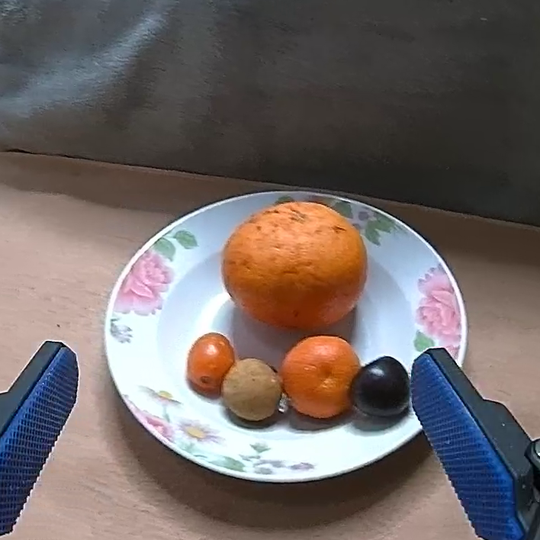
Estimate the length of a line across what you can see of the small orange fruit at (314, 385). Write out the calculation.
Physical span ≈ 3.6 cm
Opposite edges: (306, 415), (329, 335)
Span in the image = √((329 - 306)² + (415 - 335)²) = 83 px
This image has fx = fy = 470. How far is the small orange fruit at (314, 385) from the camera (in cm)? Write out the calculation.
Depth = focal length · physical span / span in the image = 470 · 3.6 / 83 = 20.4 cm
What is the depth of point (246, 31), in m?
0.250
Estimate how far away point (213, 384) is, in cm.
21.3
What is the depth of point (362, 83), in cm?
25.1
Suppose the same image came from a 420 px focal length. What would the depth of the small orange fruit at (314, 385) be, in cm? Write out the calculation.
Depth = focal length · physical span / span in the image = 420 · 3.6 / 83 = 18.2 cm
